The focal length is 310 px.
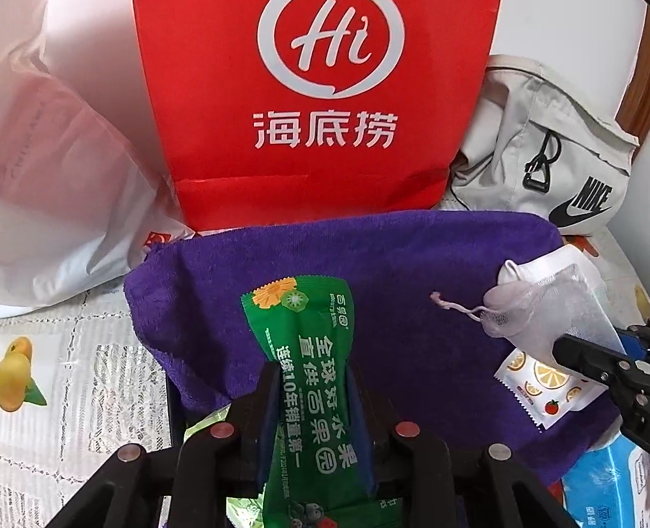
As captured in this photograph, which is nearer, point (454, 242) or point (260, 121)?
point (260, 121)

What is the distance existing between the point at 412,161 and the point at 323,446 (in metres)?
0.203

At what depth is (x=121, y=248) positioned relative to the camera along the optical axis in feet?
0.615

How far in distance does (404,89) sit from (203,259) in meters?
0.173

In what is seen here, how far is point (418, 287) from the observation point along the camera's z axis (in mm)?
224

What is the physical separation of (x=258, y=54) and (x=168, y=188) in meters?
0.138

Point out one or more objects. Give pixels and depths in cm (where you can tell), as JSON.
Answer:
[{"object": "white plastic bag", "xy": [30, 155]}, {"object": "blue box", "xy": [618, 512]}, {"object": "red paper bag", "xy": [316, 70], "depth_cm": 15.9}, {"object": "purple towel", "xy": [392, 286], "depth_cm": 22.2}, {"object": "green snack packet", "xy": [306, 336], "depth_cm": 12.6}, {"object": "fruit-print sachet", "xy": [542, 386], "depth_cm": 15.7}]

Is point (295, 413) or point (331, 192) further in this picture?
point (331, 192)

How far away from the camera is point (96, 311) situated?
0.605 feet

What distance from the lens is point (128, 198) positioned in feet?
0.618

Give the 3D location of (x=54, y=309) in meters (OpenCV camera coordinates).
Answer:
(-0.220, 0.031, 0.178)

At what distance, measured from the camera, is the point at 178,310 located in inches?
6.38

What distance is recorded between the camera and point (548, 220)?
275 millimetres

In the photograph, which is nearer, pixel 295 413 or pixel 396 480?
pixel 396 480

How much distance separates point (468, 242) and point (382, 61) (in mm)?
163

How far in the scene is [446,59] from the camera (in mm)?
160

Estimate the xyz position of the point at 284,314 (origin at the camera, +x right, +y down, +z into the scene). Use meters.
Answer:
(-0.017, 0.022, 0.130)

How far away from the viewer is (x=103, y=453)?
0.408 feet
